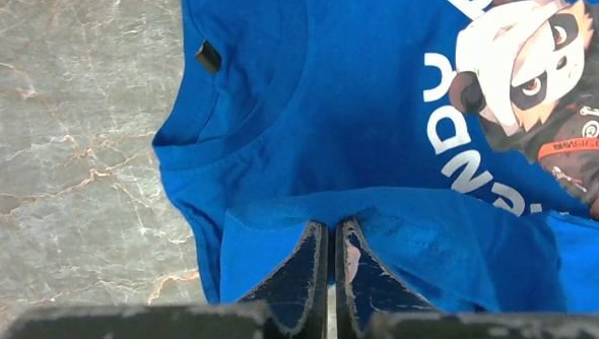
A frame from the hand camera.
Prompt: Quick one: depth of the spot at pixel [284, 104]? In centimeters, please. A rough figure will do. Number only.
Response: 28

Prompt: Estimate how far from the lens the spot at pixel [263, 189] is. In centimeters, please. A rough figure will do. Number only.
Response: 30

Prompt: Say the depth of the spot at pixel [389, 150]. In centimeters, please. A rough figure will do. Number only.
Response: 28

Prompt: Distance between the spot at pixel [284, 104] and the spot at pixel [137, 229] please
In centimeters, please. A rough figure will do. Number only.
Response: 15

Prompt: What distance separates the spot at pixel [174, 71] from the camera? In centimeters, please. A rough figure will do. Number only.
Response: 29

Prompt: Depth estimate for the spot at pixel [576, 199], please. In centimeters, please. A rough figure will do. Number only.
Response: 27

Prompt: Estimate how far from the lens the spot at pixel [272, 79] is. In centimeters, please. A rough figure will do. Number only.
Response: 27

